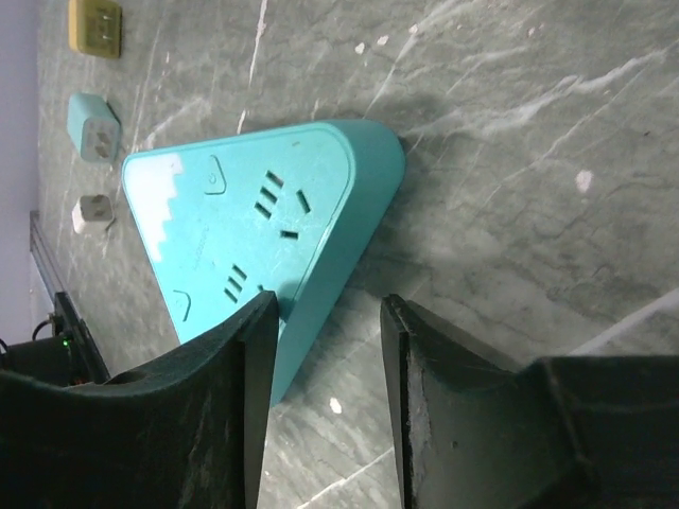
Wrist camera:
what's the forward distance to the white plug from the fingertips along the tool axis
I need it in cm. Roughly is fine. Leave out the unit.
17
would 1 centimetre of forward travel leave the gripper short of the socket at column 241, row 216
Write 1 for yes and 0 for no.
1
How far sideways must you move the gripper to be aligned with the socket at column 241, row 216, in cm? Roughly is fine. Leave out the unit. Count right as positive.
-4
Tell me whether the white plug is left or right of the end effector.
left
